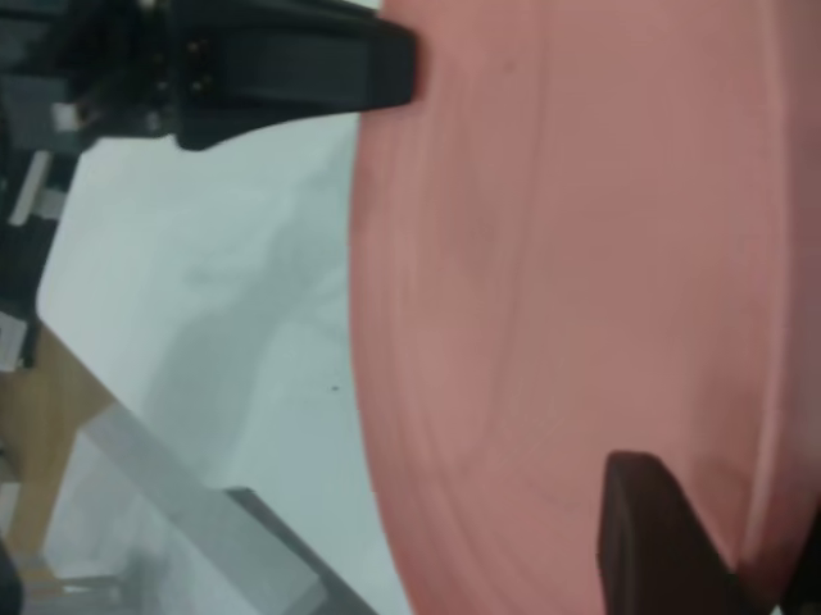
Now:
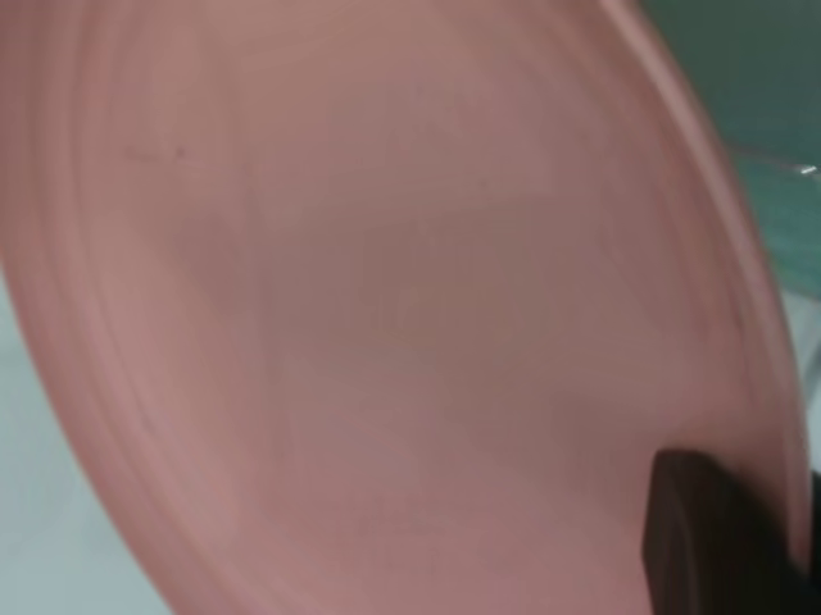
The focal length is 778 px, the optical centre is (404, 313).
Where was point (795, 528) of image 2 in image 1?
on the gripper
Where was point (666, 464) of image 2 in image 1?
on the gripper
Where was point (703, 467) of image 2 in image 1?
on the gripper
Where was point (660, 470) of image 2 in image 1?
on the gripper
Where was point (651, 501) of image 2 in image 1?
on the gripper
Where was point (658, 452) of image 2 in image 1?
on the gripper
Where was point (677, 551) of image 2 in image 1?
on the gripper
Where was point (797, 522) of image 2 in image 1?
on the gripper
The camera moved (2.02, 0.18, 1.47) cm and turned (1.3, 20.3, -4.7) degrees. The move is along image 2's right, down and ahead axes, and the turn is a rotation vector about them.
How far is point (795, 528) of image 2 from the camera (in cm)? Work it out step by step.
Match in image 1: it moves with the camera, so can't triangulate
Depth by eye ~ 10.7 cm
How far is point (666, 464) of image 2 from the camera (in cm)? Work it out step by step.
Match in image 1: it moves with the camera, so can't triangulate
Depth by eye ~ 11.8 cm
